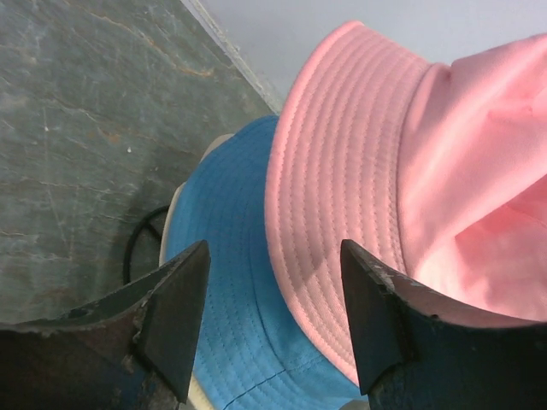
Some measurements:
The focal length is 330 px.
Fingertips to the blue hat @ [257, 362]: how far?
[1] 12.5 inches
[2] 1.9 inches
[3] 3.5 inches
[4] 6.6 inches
3
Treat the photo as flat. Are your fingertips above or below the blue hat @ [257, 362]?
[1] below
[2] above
2
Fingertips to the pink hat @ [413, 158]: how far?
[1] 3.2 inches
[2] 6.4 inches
1
